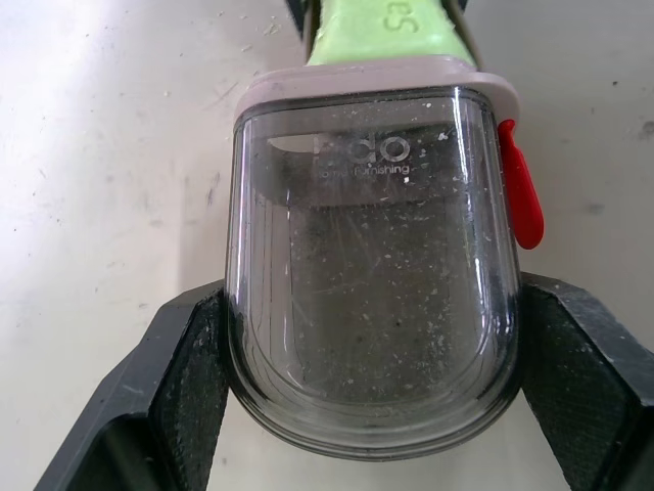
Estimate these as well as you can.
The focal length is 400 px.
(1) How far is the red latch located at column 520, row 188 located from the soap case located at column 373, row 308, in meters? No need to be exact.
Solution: Approx. 0.04 meters.
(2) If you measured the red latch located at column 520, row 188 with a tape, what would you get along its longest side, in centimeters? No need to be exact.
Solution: Approx. 3 centimeters.
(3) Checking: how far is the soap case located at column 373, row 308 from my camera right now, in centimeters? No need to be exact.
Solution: Approx. 8 centimeters.
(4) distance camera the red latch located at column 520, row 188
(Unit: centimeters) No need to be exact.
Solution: Approx. 9 centimeters.
